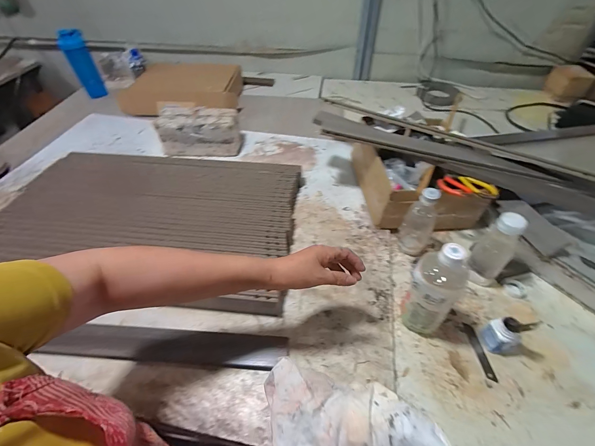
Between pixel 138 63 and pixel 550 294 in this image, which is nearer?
pixel 550 294

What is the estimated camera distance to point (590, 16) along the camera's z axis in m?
1.063

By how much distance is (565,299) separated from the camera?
1.929 feet

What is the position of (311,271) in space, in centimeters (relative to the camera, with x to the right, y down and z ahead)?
(1.9, 6.6, 39.2)

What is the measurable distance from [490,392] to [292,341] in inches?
13.00

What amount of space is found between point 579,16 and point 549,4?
0.134m

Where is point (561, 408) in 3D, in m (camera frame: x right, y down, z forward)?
(0.414, 0.291, 0.451)

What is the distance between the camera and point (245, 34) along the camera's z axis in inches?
52.04

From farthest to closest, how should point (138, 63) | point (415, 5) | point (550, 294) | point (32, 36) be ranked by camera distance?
1. point (32, 36)
2. point (138, 63)
3. point (415, 5)
4. point (550, 294)

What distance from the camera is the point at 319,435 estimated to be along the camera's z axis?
31.5 centimetres

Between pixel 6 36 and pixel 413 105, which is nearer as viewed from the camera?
pixel 413 105

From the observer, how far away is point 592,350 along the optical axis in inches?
20.56

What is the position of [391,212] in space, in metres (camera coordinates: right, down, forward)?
(0.207, -0.023, 0.639)

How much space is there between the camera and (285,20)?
1293mm

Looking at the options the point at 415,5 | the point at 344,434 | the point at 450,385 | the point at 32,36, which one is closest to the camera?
the point at 344,434

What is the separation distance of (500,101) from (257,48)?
1078mm

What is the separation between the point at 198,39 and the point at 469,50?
50.07 inches

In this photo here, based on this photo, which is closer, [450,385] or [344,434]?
[344,434]

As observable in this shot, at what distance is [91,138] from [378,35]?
46.26 inches

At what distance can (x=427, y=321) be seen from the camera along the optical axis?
1.616ft

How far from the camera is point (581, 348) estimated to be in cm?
52.6

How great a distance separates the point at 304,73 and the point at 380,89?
36.5cm

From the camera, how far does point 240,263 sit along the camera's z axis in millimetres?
375
